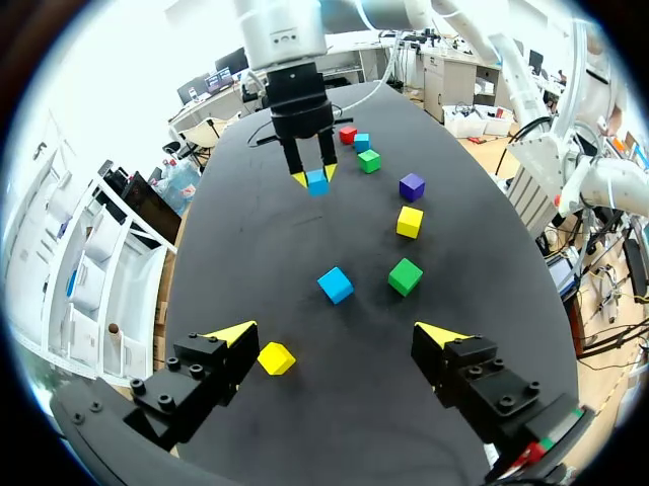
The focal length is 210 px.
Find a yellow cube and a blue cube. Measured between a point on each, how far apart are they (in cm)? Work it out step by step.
Yellow cube: at (409, 223), depth ≈ 27.7 cm
Blue cube: at (337, 286), depth ≈ 25.4 cm
Difference in the image plane ≈ 12.6 cm
Depth difference = 27.7 - 25.4 = 2.3 cm
Total distance = sqrt(difference in the image plane^2 + depth difference^2) = sqrt(12.6^2 + 2.3^2) = 12.8 cm
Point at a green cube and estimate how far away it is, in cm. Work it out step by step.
Position in the image: (407, 273)
Opposite edges: (394, 268), (415, 285)
Size in the image = sqrt((415 - 394)^2 + (285 - 268)^2) = 27 px
Actual size ≈ 3.2 cm
Distance = focal length * actual size / size in the image = 210 * 3.2 / 27 = 24.9 cm
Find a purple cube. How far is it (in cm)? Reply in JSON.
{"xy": [411, 186], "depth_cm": 30.8}
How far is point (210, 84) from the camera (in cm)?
167.6
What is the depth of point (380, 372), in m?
0.217
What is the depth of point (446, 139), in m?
0.405
